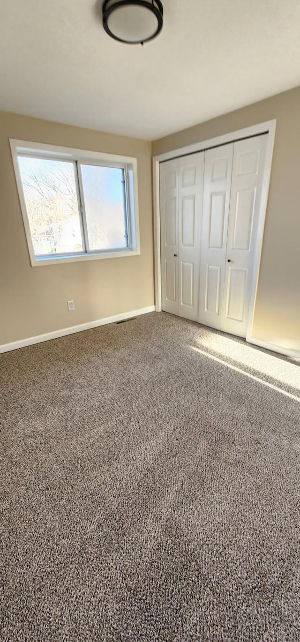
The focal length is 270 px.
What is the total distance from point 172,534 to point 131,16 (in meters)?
2.53

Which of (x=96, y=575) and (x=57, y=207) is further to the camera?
(x=57, y=207)

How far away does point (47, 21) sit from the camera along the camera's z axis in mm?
1408

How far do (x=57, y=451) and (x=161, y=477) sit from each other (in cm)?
69

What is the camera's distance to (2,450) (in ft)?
5.68

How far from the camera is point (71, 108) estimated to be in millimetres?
2465

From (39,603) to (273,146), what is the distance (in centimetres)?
339

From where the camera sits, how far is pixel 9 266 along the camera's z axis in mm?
2857

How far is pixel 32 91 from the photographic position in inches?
84.0

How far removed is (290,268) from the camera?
8.45ft

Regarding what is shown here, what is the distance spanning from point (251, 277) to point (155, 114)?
1914 millimetres

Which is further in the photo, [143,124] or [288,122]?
[143,124]

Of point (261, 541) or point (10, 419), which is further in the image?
point (10, 419)

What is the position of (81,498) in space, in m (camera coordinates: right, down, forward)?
(-0.36, 0.94, 1.42)

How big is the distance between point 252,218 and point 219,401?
74.0 inches

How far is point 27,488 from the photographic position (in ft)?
4.85

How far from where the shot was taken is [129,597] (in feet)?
3.39

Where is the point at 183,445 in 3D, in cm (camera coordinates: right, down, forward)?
(21, 80, 173)

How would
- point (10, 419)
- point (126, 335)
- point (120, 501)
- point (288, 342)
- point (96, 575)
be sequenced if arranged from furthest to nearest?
point (126, 335) → point (288, 342) → point (10, 419) → point (120, 501) → point (96, 575)

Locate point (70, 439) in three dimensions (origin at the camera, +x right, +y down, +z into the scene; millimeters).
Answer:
(-537, 798, 1804)

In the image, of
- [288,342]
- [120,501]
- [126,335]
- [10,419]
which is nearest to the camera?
[120,501]

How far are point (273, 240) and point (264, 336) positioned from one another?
102 cm

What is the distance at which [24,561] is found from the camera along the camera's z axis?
115 centimetres
